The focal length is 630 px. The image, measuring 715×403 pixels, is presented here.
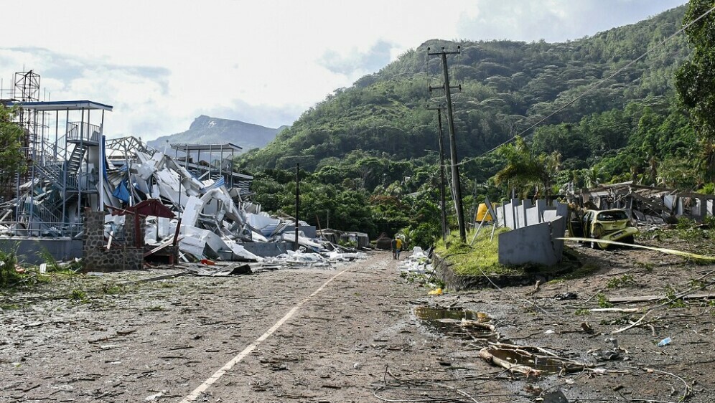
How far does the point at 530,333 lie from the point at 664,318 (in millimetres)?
1968

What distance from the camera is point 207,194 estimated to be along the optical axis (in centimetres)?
4816

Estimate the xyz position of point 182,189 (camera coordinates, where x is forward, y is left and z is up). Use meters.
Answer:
(48.91, 13.65, 0.93)

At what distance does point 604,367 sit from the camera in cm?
707

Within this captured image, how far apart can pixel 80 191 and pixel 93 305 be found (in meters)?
28.0

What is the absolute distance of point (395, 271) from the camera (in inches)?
1271

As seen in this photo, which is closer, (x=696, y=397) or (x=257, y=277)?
(x=696, y=397)

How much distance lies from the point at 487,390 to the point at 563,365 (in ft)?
5.11

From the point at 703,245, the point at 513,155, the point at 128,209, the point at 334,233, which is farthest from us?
the point at 334,233

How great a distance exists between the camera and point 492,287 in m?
17.8

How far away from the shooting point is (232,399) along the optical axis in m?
5.63

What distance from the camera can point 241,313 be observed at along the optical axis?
12250 mm

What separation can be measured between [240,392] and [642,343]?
5.37 metres

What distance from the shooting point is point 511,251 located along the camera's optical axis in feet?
61.2

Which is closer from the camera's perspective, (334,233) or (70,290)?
(70,290)

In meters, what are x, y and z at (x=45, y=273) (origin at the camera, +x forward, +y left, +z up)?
(20.66, 10.29, -2.38)

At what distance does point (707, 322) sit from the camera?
880cm

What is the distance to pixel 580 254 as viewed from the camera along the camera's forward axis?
20.5 metres

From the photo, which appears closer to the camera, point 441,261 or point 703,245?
point 703,245

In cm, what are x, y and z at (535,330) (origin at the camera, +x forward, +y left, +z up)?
(1006, -286, -207)

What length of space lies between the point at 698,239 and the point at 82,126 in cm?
3382

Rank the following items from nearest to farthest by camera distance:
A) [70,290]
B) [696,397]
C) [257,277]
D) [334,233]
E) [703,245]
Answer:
[696,397], [70,290], [703,245], [257,277], [334,233]

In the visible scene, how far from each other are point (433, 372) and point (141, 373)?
319 centimetres
